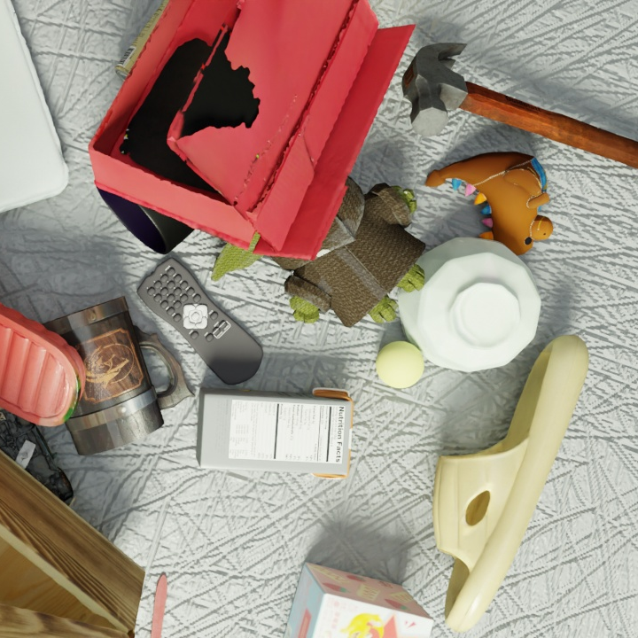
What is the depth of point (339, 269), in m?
0.625
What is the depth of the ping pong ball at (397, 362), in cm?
69.2
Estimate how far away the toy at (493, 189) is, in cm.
70.0
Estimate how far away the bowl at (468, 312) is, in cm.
67.3
